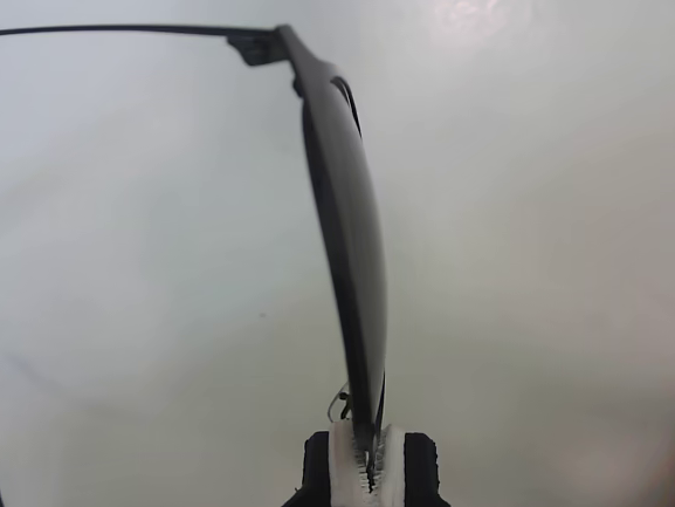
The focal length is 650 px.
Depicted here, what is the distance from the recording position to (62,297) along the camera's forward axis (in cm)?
21.2

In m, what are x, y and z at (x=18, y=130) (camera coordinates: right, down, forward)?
(-0.115, -0.043, 0.195)

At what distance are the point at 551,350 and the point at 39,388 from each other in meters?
0.195

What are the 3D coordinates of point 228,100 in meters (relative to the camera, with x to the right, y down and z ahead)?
(-0.034, -0.046, 0.187)

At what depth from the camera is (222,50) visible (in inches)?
7.17

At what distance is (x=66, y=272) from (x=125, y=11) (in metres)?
0.093

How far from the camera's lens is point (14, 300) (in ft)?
0.705

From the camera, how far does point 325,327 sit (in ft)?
0.674

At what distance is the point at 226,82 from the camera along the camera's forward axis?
18.5cm

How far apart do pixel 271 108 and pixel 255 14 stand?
1.16 inches

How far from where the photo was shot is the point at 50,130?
0.194 meters

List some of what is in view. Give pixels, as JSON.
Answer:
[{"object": "sunglasses", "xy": [357, 251]}]

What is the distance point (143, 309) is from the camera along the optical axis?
0.210 metres

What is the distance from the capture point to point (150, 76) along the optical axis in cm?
18.6

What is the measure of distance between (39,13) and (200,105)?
73 millimetres
